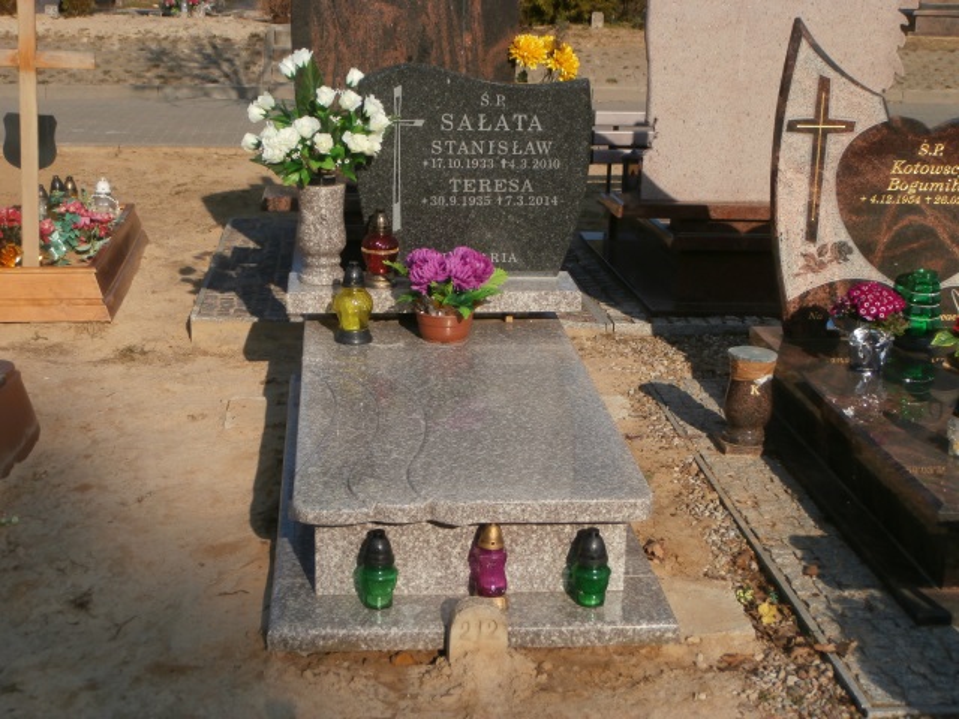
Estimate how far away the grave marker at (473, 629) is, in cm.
349.2
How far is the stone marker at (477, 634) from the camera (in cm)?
349.2
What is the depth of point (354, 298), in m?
4.825
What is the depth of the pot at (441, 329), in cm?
494.9
